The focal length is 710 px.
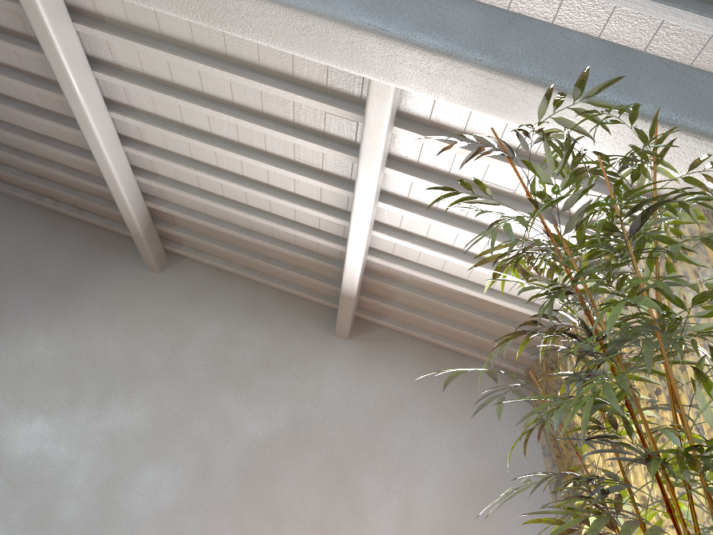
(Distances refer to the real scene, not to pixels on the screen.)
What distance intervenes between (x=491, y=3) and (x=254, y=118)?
1842mm

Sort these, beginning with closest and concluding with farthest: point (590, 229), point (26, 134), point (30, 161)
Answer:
1. point (590, 229)
2. point (26, 134)
3. point (30, 161)

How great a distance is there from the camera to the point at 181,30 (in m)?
4.04

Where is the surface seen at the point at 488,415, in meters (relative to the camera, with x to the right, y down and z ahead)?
(1.25, 1.40, 6.72)

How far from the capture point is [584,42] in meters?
2.76

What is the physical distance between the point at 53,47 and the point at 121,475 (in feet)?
12.4

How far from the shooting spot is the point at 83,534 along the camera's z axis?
6.02 m

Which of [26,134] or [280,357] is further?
[280,357]

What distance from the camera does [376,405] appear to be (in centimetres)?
668

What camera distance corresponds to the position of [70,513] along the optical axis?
6.08 m

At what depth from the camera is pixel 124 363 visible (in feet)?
21.9

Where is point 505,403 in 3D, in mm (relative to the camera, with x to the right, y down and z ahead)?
(1423, 1299, 6778)

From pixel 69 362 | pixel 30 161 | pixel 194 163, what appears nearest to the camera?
pixel 194 163

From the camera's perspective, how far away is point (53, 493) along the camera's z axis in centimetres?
614

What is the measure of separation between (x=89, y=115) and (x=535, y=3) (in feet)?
9.95

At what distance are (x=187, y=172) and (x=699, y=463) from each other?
4457mm

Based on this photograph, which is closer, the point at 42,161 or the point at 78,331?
the point at 42,161

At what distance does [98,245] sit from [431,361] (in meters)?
3.55

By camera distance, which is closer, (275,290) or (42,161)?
(42,161)

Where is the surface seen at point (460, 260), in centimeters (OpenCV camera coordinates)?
(75, -5, 517)

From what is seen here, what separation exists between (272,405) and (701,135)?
4798mm

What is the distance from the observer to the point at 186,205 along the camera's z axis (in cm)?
609

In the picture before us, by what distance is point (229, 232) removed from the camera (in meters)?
6.09
